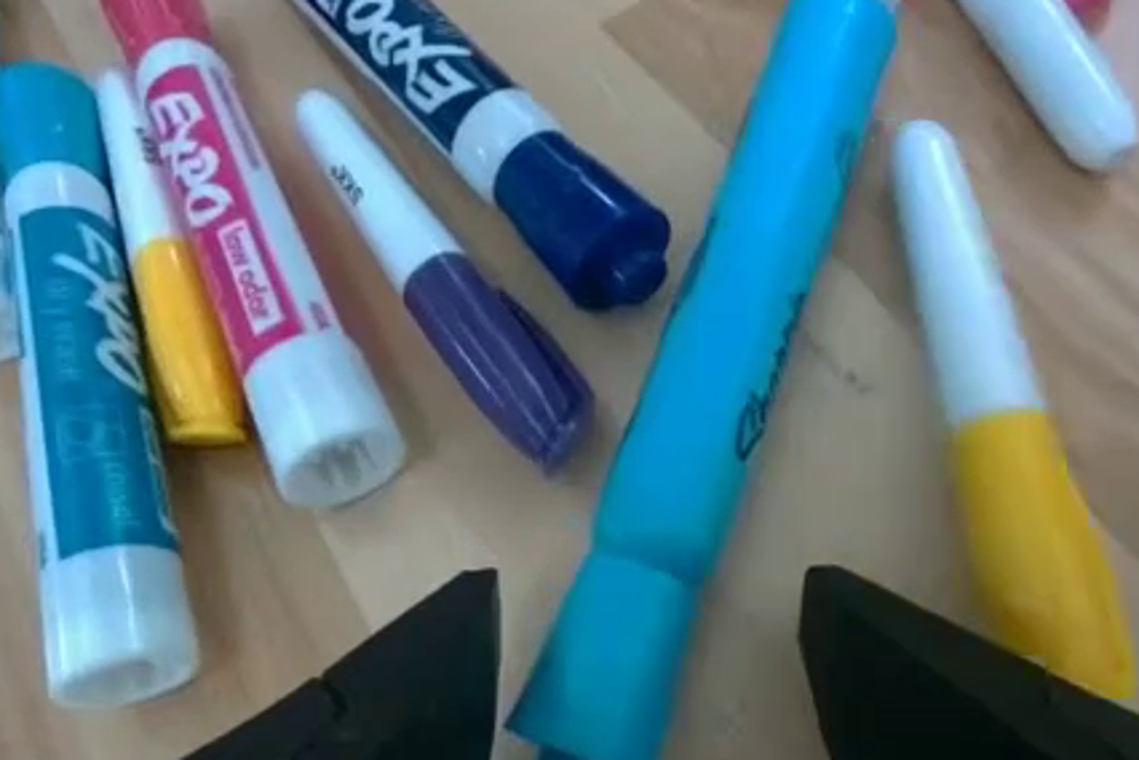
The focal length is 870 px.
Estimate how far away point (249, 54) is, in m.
0.172
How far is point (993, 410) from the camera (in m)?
0.108
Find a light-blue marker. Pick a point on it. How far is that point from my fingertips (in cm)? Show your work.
Where the fingertips would meet: pixel (660, 612), depth ~ 11.0 cm
Light-blue marker: pixel (723, 373), depth ~ 11.0 cm
Ahead = object depth - fingertip depth = 11.0 - 11.0 = 0.0 cm
Right of the fingertips ~ 0.8 cm
Down from the fingertips ~ -3.0 cm
Total distance = sqrt(ahead**2 + right**2 + down**2) = sqrt(0.0**2 + 0.8**2 + (-3.0)**2) = 3.1 cm
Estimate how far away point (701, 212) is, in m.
0.138
